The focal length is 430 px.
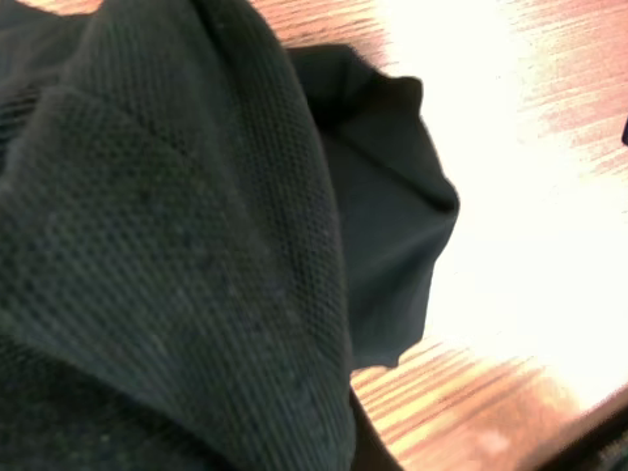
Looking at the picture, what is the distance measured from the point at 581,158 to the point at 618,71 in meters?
0.062

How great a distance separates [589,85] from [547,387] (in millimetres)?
222

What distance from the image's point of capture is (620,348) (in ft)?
1.157

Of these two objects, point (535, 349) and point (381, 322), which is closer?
point (381, 322)

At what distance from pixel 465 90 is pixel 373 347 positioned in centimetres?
15.3

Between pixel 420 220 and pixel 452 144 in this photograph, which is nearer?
pixel 420 220

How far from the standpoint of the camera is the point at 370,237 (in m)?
0.183

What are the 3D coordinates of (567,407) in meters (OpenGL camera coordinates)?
(0.205, -0.139, -0.343)

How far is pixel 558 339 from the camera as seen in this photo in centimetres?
32.1

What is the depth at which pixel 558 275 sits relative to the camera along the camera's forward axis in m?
0.305

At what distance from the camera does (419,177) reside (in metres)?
0.190

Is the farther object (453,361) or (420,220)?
(453,361)

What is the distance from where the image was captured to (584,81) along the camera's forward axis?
276mm

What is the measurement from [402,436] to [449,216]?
0.169 m

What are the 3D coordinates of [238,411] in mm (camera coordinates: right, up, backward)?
(-10, -23, -56)

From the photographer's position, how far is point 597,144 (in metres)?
0.292

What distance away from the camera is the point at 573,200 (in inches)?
11.64
